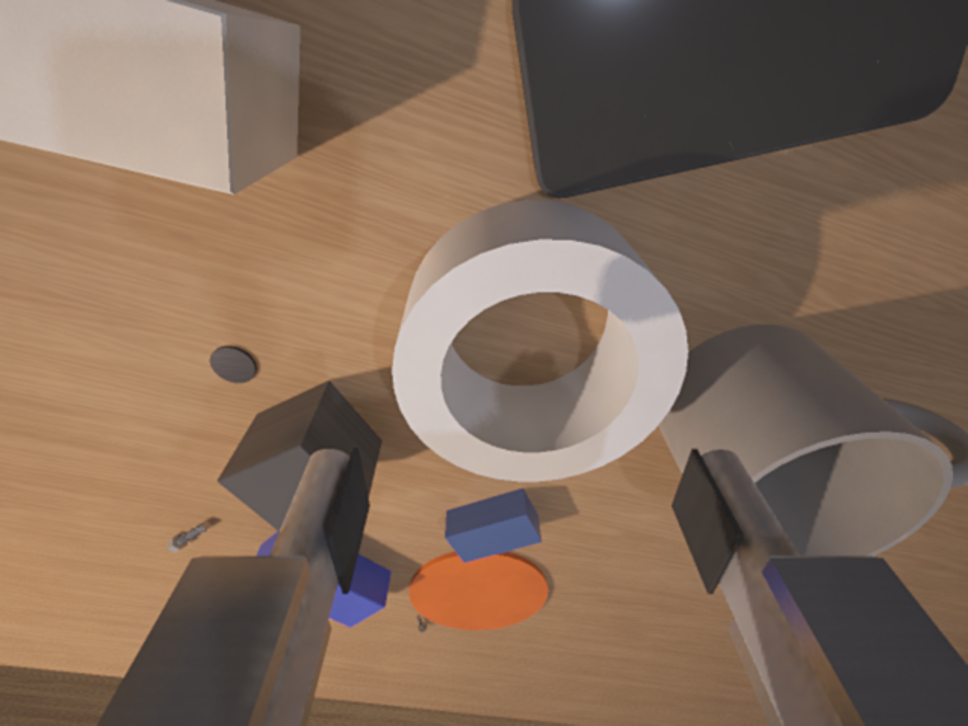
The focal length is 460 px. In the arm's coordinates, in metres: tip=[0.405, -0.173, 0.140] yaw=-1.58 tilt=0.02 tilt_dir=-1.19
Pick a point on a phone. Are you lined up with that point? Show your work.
Phone: pixel (720, 79)
Where the gripper would land: (501, 297)
Offset right in the picture ≈ 0.072 m
Offset up in the picture ≈ 0.085 m
Picture right, in the arm's axes = (cos(yaw), sin(yaw)) = (cos(-1.58), sin(-1.58)) = (-0.009, -1.000)
Picture up, in the arm's axes = (-sin(yaw), cos(yaw)) = (1.000, -0.009)
Move = offset right × picture right + offset up × picture up = 0.072 × (-0.009, -1.000) + 0.085 × (1.000, -0.009) = (0.084, -0.073) m
Goal = tip + move = (0.405, -0.173) + (0.084, -0.073) = (0.489, -0.246) m
Length of the move = √(0.084² + (-0.073)²) = 0.111 m
Lined up (within 0.02 m)? 0.111 ≥ 0.02, so no
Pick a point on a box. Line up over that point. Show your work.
Box: pixel (153, 86)
Where the gripper would land: (501, 297)
Offset right in the picture ≈ -0.091 m
Offset up in the picture ≈ 0.085 m
Picture right, in the arm's axes = (cos(yaw), sin(yaw)) = (cos(-1.58), sin(-1.58)) = (-0.009, -1.000)
Picture up, in the arm's axes = (-sin(yaw), cos(yaw)) = (1.000, -0.009)
Move = offset right × picture right + offset up × picture up = -0.091 × (-0.009, -1.000) + 0.085 × (1.000, -0.009) = (0.086, 0.090) m
Goal = tip + move = (0.405, -0.173) + (0.086, 0.090) = (0.491, -0.083) m
Length of the move = √(0.086² + 0.090²) = 0.124 m
Lined up before moving (within 0.02 m)? 0.124 ≥ 0.02, so no
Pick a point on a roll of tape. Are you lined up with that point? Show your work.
Roll of tape: pixel (558, 409)
Where the gripper would land: (501, 297)
Offset right in the picture ≈ 0.027 m
Offset up in the picture ≈ -0.048 m
Picture right, in the arm's axes = (cos(yaw), sin(yaw)) = (cos(-1.58), sin(-1.58)) = (-0.009, -1.000)
Picture up, in the arm's axes = (-sin(yaw), cos(yaw)) = (1.000, -0.009)
Move = offset right × picture right + offset up × picture up = 0.027 × (-0.009, -1.000) + (-0.048) × (1.000, -0.009) = (-0.048, -0.027) m
Goal = tip + move = (0.405, -0.173) + (-0.048, -0.027) = (0.357, -0.200) m
Length of the move = √((-0.048)² + (-0.027)²) = 0.055 m
Lined up (within 0.02 m)? 0.055 ≥ 0.02, so no
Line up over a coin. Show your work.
Coin: pixel (233, 365)
Where the gripper would land: (501, 297)
Offset right in the picture ≈ -0.130 m
Offset up in the picture ≈ -0.035 m
Picture right, in the arm's axes = (cos(yaw), sin(yaw)) = (cos(-1.58), sin(-1.58)) = (-0.009, -1.000)
Picture up, in the arm's axes = (-sin(yaw), cos(yaw)) = (1.000, -0.009)
Move = offset right × picture right + offset up × picture up = -0.130 × (-0.009, -1.000) + (-0.035) × (1.000, -0.009) = (-0.034, 0.130) m
Goal = tip + move = (0.405, -0.173) + (-0.034, 0.130) = (0.371, -0.043) m
Length of the move = √((-0.034)² + 0.130²) = 0.134 m
Lined up before moving (within 0.02 m)? 0.134 ≥ 0.02, so no
